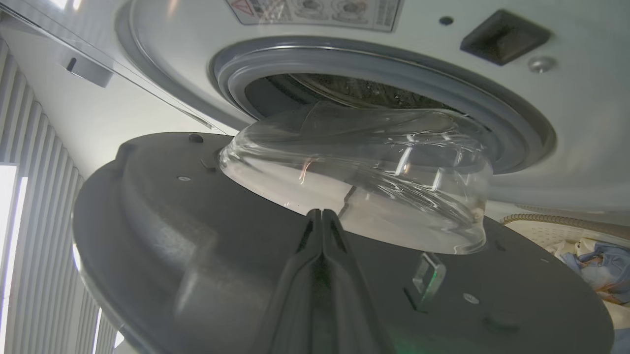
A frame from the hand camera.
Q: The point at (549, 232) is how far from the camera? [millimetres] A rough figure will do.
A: 382
